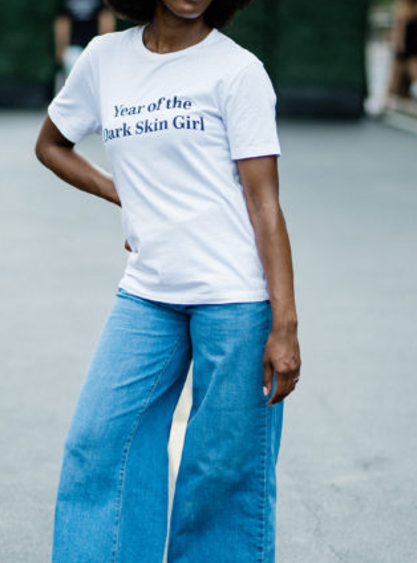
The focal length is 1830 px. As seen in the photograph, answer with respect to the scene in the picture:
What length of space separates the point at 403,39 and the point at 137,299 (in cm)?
2219

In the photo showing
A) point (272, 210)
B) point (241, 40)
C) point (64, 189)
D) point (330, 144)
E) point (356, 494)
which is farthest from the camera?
point (241, 40)

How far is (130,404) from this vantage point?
167 inches

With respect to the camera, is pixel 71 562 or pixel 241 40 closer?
pixel 71 562

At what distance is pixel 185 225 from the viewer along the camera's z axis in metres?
4.19

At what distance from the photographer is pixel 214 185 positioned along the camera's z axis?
4192 millimetres

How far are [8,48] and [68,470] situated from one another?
2176 cm

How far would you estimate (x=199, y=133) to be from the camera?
4.16 m

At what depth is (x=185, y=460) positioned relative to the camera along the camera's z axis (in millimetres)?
4316

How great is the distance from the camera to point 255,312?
4217 millimetres

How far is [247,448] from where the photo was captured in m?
4.27

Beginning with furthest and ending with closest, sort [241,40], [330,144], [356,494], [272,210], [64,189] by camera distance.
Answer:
1. [241,40]
2. [330,144]
3. [64,189]
4. [356,494]
5. [272,210]

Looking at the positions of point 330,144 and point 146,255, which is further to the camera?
point 330,144

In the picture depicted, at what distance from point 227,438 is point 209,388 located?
125 mm

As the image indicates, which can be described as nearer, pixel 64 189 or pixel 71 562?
pixel 71 562

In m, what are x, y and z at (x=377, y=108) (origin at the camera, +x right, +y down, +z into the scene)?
(2.59, -2.65, 28.06)

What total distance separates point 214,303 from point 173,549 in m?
0.61

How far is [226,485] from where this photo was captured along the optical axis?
427 cm

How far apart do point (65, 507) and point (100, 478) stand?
0.11m

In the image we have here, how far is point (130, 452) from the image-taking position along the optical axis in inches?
167

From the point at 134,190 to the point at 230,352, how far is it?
440 millimetres

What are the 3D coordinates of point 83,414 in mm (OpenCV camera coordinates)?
(-291, 309, 4242)

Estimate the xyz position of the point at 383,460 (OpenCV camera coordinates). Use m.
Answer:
(0.64, 0.65, 6.73)
